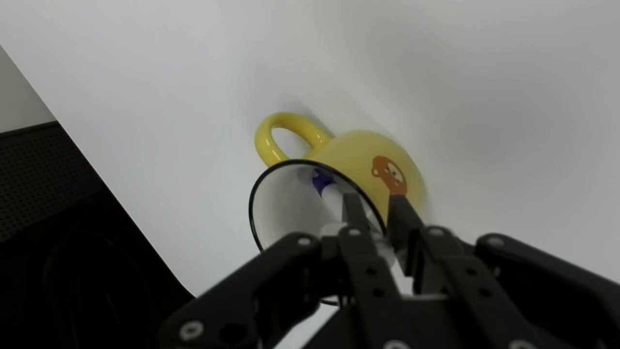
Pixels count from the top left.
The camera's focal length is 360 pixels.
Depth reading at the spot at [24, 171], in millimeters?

Around 691 mm

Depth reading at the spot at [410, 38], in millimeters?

Around 223 mm

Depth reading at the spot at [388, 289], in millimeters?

Around 91 mm

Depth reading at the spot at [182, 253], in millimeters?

Around 472 mm

